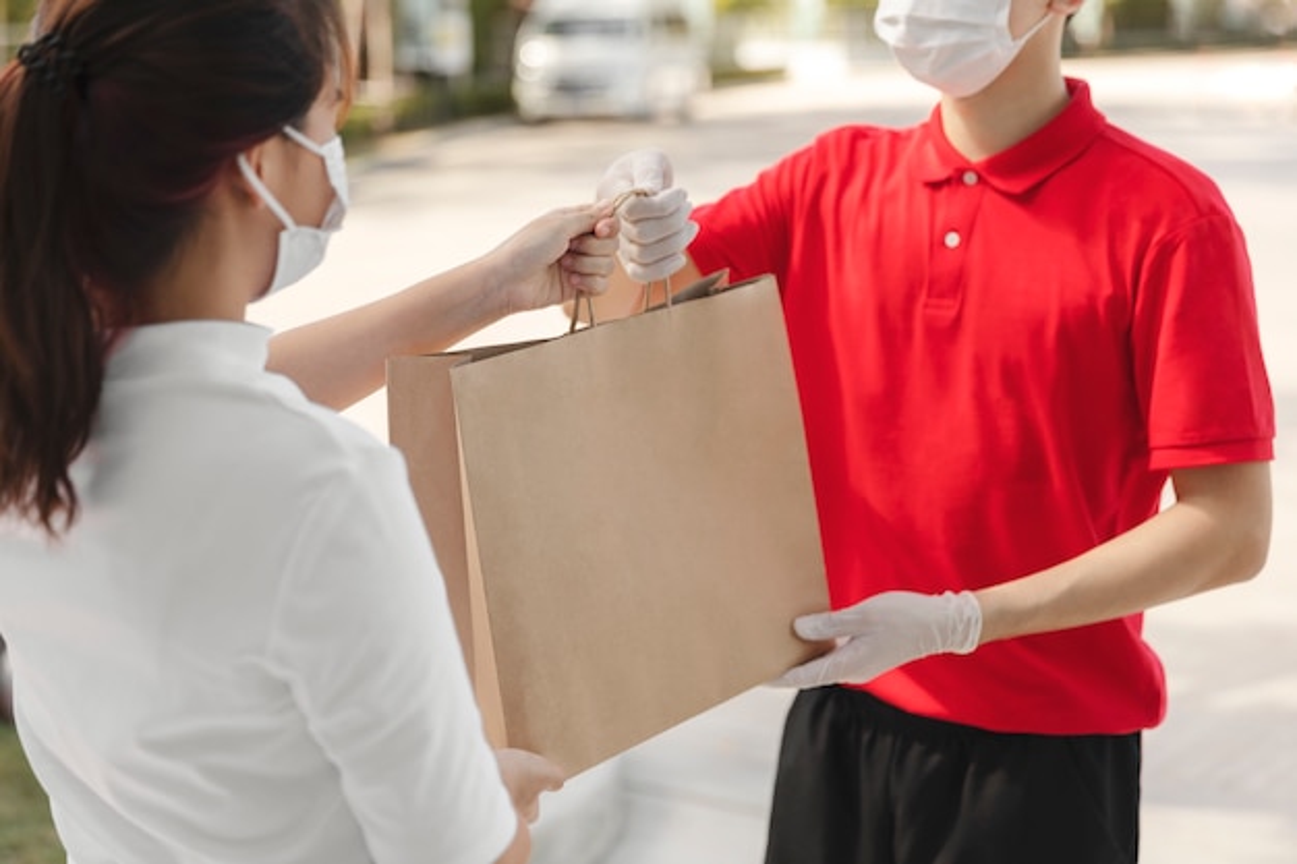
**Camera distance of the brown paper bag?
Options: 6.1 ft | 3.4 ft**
6.1 ft

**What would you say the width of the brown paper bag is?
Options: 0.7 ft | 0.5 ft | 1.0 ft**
1.0 ft

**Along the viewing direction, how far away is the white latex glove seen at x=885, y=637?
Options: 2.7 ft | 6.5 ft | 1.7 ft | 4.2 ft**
6.5 ft

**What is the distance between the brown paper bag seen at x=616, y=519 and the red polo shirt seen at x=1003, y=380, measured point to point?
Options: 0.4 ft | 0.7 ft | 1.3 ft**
1.3 ft

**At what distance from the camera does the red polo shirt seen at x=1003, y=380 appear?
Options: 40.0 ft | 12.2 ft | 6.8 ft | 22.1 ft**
6.8 ft

